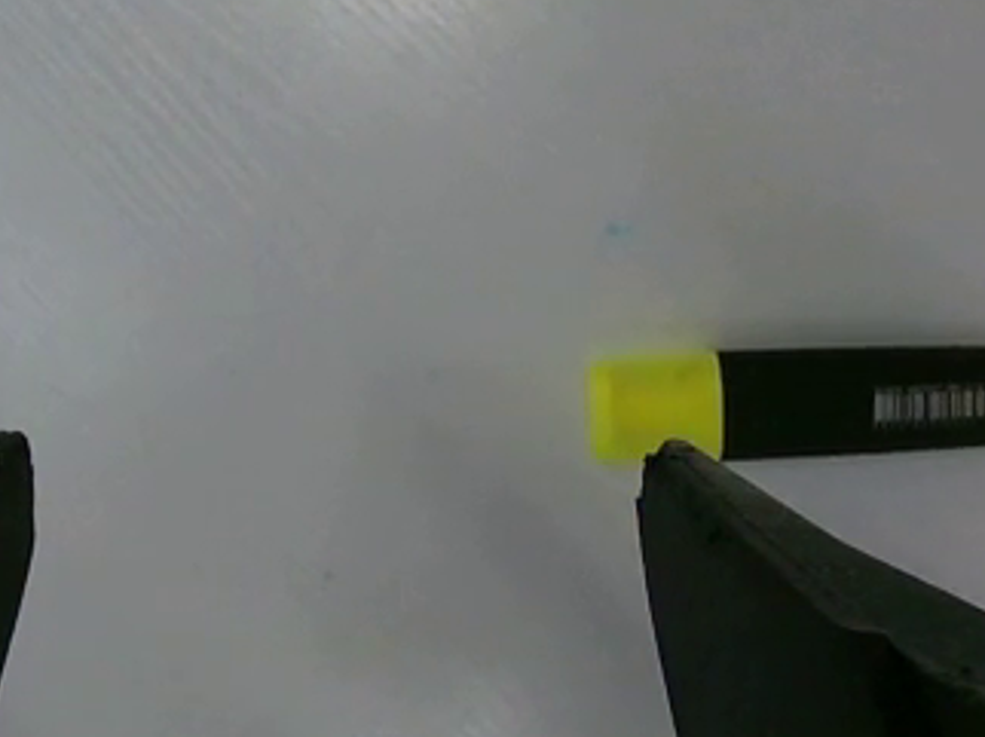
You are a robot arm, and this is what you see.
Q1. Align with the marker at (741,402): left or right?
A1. right

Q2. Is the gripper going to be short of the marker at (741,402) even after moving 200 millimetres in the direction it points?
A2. no

